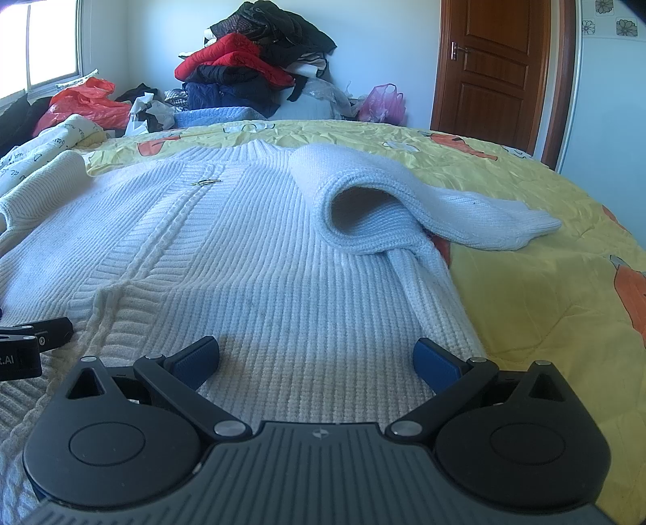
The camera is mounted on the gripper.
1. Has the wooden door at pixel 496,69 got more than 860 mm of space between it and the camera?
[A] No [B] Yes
B
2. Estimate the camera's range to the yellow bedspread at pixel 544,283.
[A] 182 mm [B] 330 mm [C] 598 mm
A
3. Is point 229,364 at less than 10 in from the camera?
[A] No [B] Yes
B
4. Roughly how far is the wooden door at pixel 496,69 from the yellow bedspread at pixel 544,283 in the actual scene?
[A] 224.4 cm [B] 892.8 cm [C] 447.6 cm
A
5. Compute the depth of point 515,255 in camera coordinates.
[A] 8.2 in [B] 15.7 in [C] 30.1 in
A
